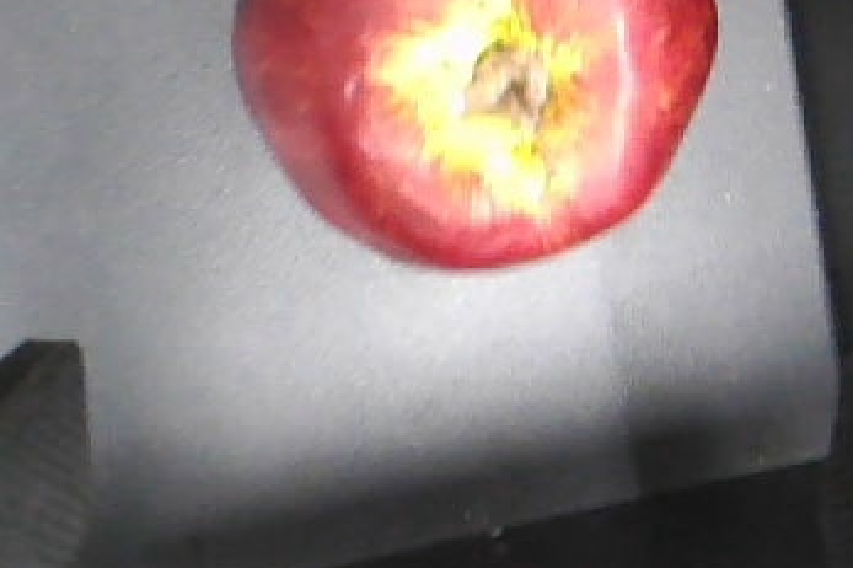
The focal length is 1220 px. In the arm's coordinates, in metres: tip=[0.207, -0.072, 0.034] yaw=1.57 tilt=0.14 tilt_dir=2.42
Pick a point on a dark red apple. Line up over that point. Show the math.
Dark red apple: pixel (475, 40)
Spot straight below the gripper: (434, 238)
Gap right in the picture ≈ 0.005 m
Gap up in the picture ≈ 0.028 m
Picture right, in the arm's axes = (cos(yaw), sin(yaw)) = (cos(1.57), sin(1.57)) = (0.001, 1.000)
Picture up, in the arm's axes = (-sin(yaw), cos(yaw)) = (-1.000, 0.001)
Move = gap right · picture right + gap up · picture up = 0.005 · (0.001, 1.000) + 0.028 · (-1.000, 0.001) = (-0.028, 0.005) m
Target = tip + move = (0.207, -0.072) + (-0.028, 0.005) = (0.179, -0.067) m
Length of the move = √((-0.028)² + 0.005²) = 0.028 m
Lined up before the move (within 0.02 m)? 0.028 ≥ 0.02, so no
